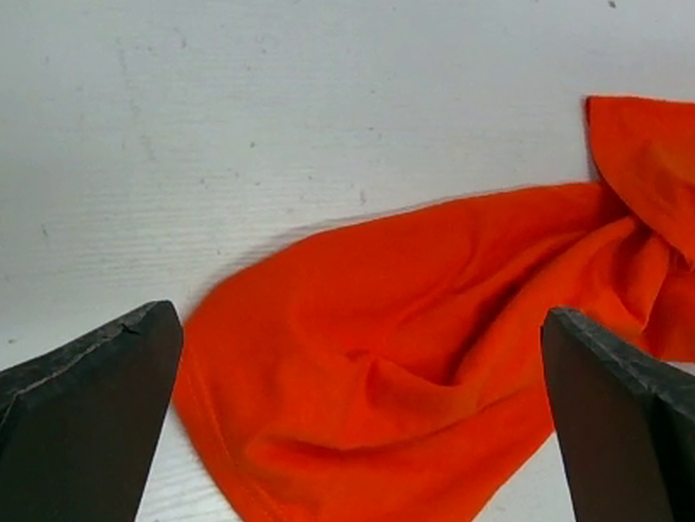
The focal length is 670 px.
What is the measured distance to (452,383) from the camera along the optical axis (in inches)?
14.22

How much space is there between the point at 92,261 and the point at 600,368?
27.5cm

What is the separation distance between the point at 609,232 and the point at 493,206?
0.257ft

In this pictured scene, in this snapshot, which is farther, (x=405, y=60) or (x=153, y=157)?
(x=405, y=60)

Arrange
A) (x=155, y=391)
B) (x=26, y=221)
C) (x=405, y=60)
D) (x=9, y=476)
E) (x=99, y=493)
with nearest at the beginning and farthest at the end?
(x=9, y=476), (x=99, y=493), (x=155, y=391), (x=26, y=221), (x=405, y=60)

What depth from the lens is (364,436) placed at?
337mm

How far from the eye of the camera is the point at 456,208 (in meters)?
0.392

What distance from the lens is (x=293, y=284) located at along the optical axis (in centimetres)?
34.0

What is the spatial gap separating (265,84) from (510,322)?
0.190 m

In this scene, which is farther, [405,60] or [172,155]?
[405,60]

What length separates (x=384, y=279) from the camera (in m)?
0.364

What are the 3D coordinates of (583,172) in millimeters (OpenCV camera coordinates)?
(162, -60, 447)

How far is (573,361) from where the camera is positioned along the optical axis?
0.410ft

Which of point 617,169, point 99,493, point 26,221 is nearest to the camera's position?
point 99,493

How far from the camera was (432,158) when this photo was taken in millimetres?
403

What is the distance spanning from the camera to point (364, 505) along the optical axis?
34.9 centimetres

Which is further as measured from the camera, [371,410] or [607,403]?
[371,410]

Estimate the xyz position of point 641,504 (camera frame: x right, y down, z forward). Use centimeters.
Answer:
(4.1, 3.4, 9.2)

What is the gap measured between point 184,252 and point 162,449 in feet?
0.320

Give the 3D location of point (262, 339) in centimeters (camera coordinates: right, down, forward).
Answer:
(-4.1, 3.8, 33.0)

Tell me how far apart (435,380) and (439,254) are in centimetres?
7.0

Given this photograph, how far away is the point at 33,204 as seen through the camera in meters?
0.320

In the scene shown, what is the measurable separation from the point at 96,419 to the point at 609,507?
0.085 meters
